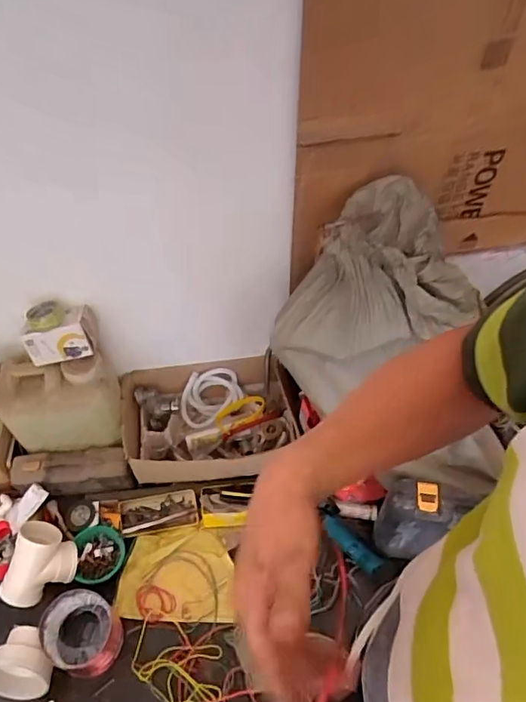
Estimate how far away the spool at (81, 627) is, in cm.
131.4
